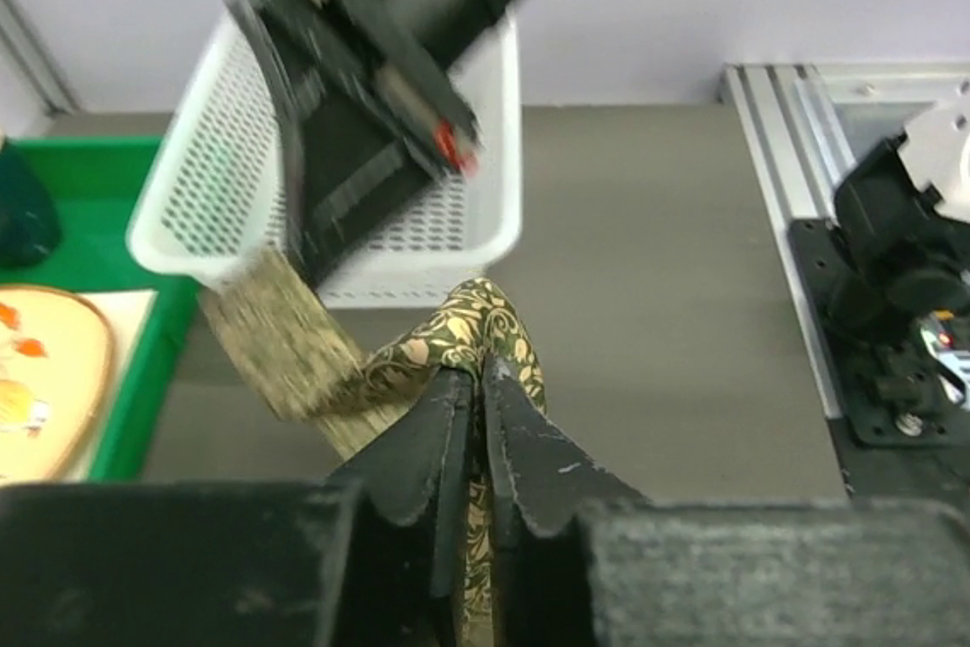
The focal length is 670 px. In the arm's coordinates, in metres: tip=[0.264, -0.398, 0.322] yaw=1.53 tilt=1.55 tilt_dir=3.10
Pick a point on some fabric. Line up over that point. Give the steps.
Fabric: pixel (290, 349)
Where the gripper would land: (475, 372)
Gap right in the picture: about -0.074 m
Gap up in the picture: about 0.056 m
Picture right, in the arm's axes = (cos(yaw), sin(yaw)) = (cos(1.53), sin(1.53)) = (0.041, 0.999)
Picture up, in the arm's axes = (-sin(yaw), cos(yaw)) = (-0.999, 0.041)
Move = gap right * picture right + gap up * picture up = -0.074 * (0.041, 0.999) + 0.056 * (-0.999, 0.041) = (-0.059, -0.072) m
Goal = tip + move = (0.264, -0.398) + (-0.059, -0.072) = (0.205, -0.470) m
Distance to move = sqrt((-0.059)^2 + (-0.072)^2) = 0.093 m
Lined up before moving (within 0.02 m)? 0.093 >= 0.02, so no
